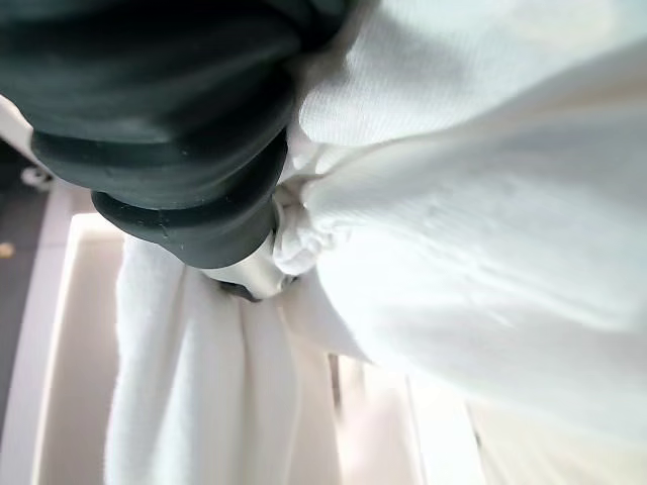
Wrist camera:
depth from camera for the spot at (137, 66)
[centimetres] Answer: 3.6 centimetres.
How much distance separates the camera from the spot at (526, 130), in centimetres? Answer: 5.9 centimetres.
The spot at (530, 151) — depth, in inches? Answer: 2.4 inches.
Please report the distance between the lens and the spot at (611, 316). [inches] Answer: 2.7 inches.
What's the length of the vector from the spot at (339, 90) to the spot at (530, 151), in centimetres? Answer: 3.8 centimetres.
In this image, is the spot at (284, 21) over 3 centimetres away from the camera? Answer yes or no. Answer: Yes.
